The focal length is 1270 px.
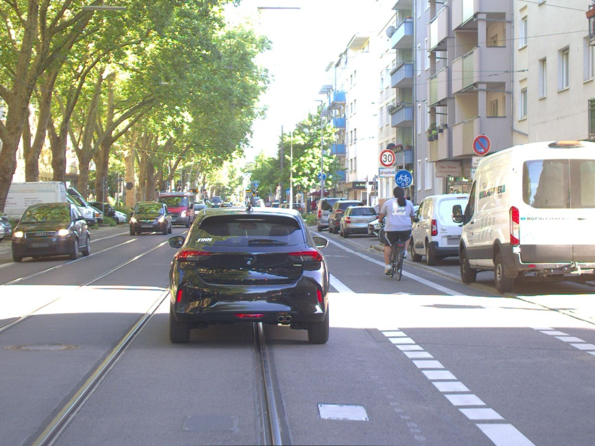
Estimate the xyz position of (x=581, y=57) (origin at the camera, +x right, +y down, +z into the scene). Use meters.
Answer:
(9.23, -5.33, 41.44)

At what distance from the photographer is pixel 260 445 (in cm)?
797

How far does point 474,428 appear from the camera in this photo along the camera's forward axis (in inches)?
350

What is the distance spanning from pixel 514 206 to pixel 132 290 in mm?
6589

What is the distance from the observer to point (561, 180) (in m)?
21.1

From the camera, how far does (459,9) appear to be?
58595mm

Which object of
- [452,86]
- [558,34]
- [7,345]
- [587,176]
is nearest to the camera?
[7,345]

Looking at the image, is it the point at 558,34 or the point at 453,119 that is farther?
the point at 453,119

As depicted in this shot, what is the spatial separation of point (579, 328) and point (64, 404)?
8.22 meters

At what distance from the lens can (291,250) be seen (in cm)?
1287

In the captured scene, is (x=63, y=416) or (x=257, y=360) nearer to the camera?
(x=63, y=416)

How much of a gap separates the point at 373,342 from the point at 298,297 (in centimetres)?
157

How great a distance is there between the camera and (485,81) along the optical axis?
51454 millimetres

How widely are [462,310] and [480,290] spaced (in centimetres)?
487

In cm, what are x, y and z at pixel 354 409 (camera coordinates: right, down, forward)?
(43, 139, 960)

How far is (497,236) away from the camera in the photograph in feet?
75.3

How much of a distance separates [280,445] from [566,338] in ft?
23.8

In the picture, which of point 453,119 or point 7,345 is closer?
point 7,345

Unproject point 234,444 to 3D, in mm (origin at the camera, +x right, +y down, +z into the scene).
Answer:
(-404, 1408, 8139)

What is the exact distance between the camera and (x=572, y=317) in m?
17.6

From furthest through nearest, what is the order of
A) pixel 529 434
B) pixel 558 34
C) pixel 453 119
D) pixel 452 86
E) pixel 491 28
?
pixel 453 119, pixel 452 86, pixel 491 28, pixel 558 34, pixel 529 434

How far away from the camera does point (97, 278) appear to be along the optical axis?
2443cm

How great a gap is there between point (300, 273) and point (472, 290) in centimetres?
1085
